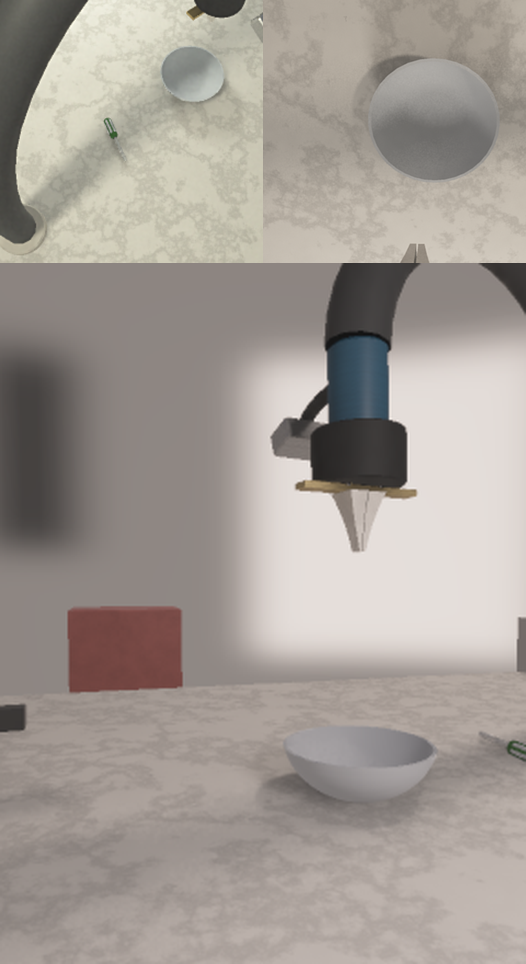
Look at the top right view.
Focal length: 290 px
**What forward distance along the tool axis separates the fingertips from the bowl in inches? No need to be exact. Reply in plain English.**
About 8 inches, forward only.

